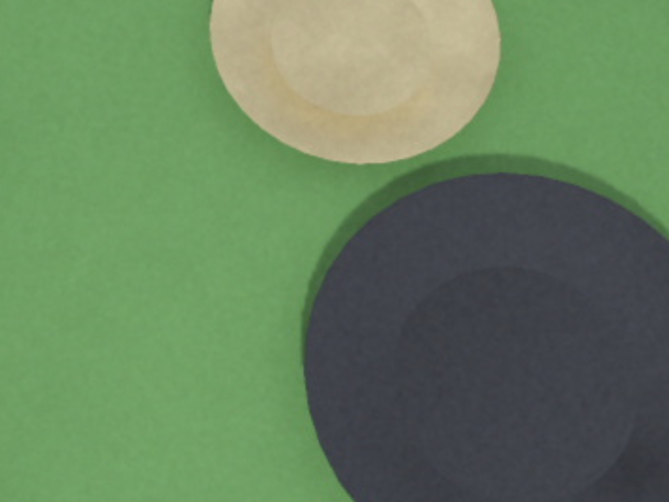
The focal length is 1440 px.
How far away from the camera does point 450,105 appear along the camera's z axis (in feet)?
2.708

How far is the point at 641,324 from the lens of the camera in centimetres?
79.6

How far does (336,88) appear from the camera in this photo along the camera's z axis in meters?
0.830

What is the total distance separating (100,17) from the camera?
0.832m
